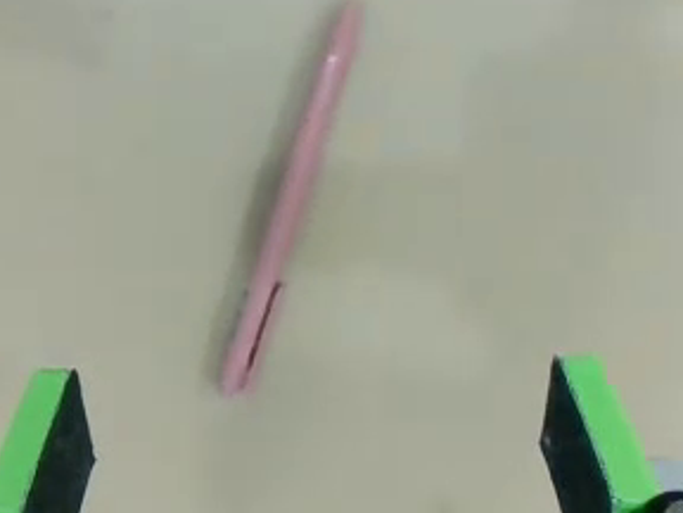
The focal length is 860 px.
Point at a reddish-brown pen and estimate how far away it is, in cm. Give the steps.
Position in the image: (292, 195)
Edges: (231, 393), (353, 3)
Span in the image = √((353 - 231)² + (393 - 3)²) = 409 px
Physical span ≈ 13.9 cm
Distance from the camera = focal length · physical span / span in the image = 860 · 13.9 / 409 = 29.2 cm
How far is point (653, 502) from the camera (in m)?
0.09
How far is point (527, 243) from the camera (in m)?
0.28
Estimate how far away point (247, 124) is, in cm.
27.5
